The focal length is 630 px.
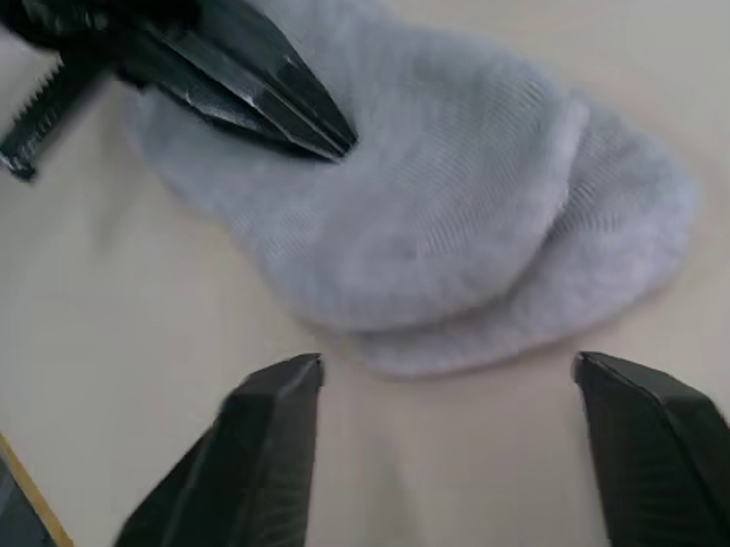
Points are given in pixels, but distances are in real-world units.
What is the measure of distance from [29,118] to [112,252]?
0.05m

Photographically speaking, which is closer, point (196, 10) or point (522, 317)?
point (522, 317)

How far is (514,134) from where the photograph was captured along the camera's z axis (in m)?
0.13

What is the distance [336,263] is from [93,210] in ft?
0.42

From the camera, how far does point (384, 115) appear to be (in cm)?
15.9

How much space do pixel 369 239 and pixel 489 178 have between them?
0.03 meters

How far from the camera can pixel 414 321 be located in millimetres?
130

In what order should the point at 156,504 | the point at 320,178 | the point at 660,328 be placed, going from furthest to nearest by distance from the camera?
1. the point at 320,178
2. the point at 660,328
3. the point at 156,504

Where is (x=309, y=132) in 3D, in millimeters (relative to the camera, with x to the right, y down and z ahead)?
(-14, -36, 164)

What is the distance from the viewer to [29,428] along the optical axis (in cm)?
20.8

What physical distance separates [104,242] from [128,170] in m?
0.03

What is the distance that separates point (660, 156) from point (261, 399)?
87mm

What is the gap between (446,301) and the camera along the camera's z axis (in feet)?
0.41

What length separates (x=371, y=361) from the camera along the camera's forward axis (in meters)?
0.14

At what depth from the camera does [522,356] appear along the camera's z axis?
0.12m

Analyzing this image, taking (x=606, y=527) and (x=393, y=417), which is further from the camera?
(x=393, y=417)

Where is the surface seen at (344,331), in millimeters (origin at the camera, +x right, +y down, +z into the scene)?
(-4, 13, 143)

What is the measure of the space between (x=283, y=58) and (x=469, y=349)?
0.10m

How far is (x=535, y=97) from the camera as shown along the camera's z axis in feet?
0.42

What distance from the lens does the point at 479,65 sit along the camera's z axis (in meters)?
0.14

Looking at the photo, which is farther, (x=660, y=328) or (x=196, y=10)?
(x=196, y=10)

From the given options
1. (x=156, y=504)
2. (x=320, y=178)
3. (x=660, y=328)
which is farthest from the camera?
(x=320, y=178)

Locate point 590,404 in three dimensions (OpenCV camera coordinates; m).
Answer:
(0.039, 0.023, 0.103)
